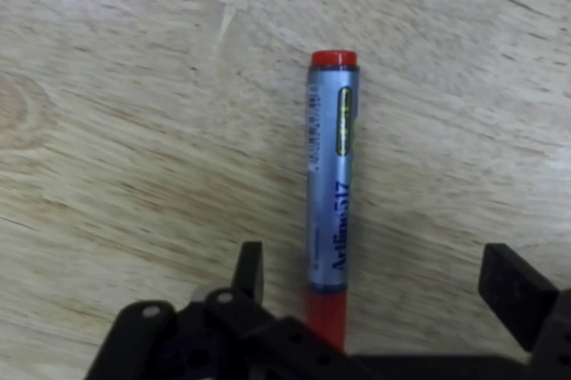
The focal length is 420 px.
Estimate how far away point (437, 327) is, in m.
0.195
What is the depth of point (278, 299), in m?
0.190
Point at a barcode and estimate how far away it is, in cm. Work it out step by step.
Pixel: (313, 91)
Edges: (312, 169), (314, 84)
Size in the image = sqrt((314 - 312)^2 + (169 - 84)^2) = 85 px
True size: about 3.1 cm
Depth = focal length * true size / size in the image = 420 * 3.1 / 85 = 15.3 cm
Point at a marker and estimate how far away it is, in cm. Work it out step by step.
Pixel: (333, 68)
Edges: (307, 198), (352, 200)
Size in the image = sqrt((352 - 307)^2 + (200 - 198)^2) = 45 px
True size: about 1.7 cm
Depth = focal length * true size / size in the image = 420 * 1.7 / 45 = 15.9 cm
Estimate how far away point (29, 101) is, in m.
0.167
